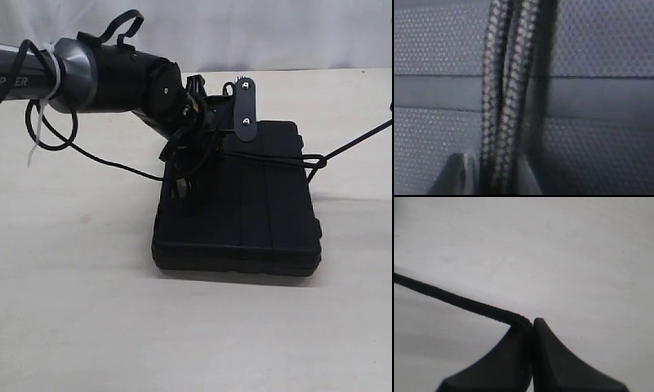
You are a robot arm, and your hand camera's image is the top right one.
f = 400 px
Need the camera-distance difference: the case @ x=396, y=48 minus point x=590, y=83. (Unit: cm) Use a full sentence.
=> The case @ x=396, y=48 sits deeper in the scene than point x=590, y=83, by 3.3 centimetres.
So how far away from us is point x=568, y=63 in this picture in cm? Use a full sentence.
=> Seen from the camera, point x=568, y=63 lies at a depth of 11.7 centimetres.
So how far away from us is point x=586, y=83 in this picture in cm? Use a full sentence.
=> As far as I can tell, point x=586, y=83 is 11.6 centimetres from the camera.
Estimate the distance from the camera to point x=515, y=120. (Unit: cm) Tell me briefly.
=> Point x=515, y=120 sits 11.4 centimetres from the camera.
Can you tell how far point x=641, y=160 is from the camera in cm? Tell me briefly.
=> The distance from the camera to point x=641, y=160 is 10.9 centimetres.
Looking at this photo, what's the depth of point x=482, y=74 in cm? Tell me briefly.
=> The distance between the lens and point x=482, y=74 is 12.0 centimetres.
